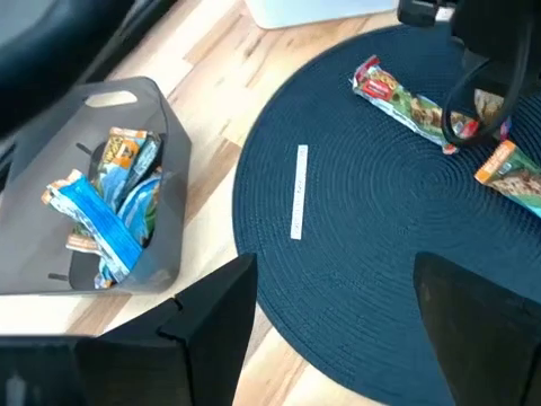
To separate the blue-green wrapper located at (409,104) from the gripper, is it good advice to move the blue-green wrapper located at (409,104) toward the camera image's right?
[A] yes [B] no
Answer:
[A] yes
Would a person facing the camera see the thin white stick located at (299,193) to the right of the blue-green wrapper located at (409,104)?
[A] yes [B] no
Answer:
[A] yes
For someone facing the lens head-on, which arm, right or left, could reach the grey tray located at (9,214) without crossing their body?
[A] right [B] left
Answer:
[A] right
